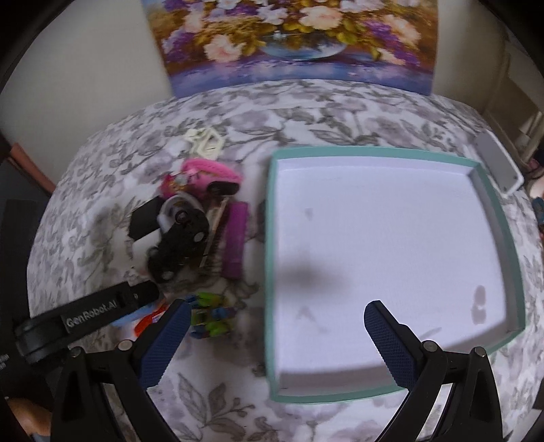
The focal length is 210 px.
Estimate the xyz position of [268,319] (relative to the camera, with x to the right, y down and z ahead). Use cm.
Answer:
(-0.6, 5.9, 14.7)

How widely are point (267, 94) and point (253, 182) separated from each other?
0.22 m

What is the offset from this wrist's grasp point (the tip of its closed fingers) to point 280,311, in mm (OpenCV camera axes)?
(3, 26, 45)

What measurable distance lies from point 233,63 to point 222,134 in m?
0.21

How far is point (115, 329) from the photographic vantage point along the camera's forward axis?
0.611ft

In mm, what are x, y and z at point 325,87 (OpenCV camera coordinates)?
(95, -290, 312)

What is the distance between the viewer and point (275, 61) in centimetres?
30.9

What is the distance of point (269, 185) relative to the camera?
193mm

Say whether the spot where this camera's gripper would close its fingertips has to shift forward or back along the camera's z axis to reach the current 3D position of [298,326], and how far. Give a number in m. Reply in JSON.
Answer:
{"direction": "forward", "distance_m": 0.038}

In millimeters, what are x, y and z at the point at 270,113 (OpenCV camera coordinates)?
(-7, -190, 273)

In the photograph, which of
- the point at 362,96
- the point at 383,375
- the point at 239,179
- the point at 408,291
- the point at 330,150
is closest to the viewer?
the point at 383,375

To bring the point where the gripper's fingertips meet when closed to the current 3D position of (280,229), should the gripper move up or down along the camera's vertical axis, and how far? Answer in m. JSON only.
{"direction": "up", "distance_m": 0.047}

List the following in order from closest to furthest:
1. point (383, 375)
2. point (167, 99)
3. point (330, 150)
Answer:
point (383, 375), point (330, 150), point (167, 99)

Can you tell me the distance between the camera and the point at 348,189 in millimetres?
212

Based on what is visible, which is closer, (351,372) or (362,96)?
(351,372)

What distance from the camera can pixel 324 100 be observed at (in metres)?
0.29

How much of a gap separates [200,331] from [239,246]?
8.7 centimetres

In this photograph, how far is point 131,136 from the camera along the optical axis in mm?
361

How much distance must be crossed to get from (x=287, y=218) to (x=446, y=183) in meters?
0.22

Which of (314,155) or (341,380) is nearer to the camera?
(341,380)

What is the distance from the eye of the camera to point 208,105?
1.114 feet

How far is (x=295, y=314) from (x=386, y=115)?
32.3 cm

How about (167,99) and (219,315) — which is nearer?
(219,315)

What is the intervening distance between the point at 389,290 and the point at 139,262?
24.9 cm

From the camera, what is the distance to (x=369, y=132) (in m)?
0.25

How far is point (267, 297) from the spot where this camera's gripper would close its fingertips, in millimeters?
26

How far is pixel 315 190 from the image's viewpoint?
0.22 metres
